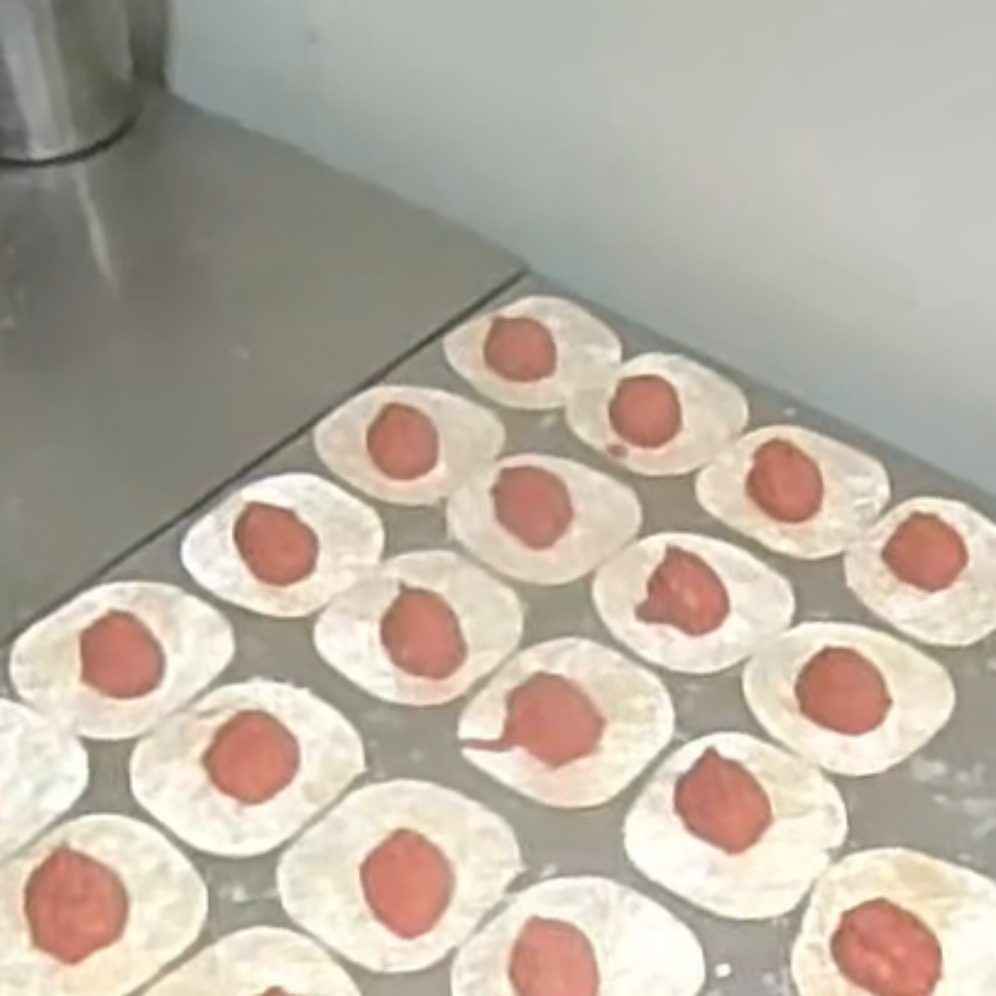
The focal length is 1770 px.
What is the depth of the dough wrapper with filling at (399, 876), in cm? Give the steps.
Opposite edges: (324, 945), (471, 798)
Real size ≈ 7.9 cm
Size in the image = √((471 − 324)² + (945 − 798)²) = 208 px
Distance from the camera = focal length × real size ÷ size in the image = 1770 × 7.9 ÷ 208 = 67.2 cm
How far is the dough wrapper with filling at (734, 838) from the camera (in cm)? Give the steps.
Opposite edges: (654, 770), (816, 881)
Real size ≈ 7.7 cm
Size in the image = √((816 − 654)² + (881 − 770)²) = 196 px
Distance from the camera = focal length × real size ÷ size in the image = 1770 × 7.7 ÷ 196 = 69.5 cm
